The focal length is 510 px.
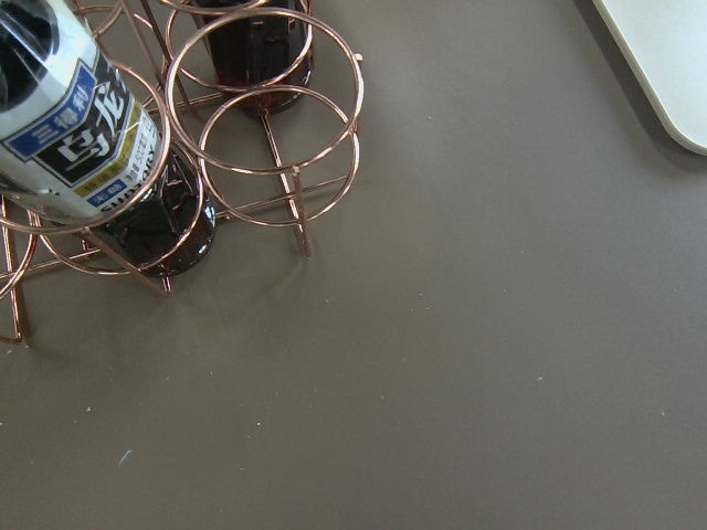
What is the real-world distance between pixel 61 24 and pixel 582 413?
1.027 feet

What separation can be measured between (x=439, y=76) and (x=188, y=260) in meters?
0.220

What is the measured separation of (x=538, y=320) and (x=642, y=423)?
8.3cm

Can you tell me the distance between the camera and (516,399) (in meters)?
0.306

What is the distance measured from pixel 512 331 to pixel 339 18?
0.261 meters

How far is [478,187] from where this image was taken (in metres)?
0.347

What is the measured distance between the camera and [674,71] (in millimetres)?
380

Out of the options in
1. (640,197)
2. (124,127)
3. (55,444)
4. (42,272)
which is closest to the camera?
(124,127)

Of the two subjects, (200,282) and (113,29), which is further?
(113,29)

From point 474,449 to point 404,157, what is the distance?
0.192m

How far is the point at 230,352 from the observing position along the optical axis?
307mm

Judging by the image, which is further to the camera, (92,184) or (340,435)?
(340,435)

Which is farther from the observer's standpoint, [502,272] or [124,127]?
[502,272]

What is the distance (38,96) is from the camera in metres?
0.149

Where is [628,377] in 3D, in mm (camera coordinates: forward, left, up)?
(312, -166, -66)

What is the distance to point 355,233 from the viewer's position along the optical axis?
334 millimetres

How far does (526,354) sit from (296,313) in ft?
0.469

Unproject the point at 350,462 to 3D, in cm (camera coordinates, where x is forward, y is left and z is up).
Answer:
(29.2, 0.2, -11.0)

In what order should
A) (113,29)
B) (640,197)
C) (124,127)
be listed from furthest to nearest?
(113,29) > (640,197) > (124,127)

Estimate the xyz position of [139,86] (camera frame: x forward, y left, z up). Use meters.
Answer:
(0.357, 0.149, 0.126)

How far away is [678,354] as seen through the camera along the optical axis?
0.317 meters

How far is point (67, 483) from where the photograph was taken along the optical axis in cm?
28.2

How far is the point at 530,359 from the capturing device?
0.313m
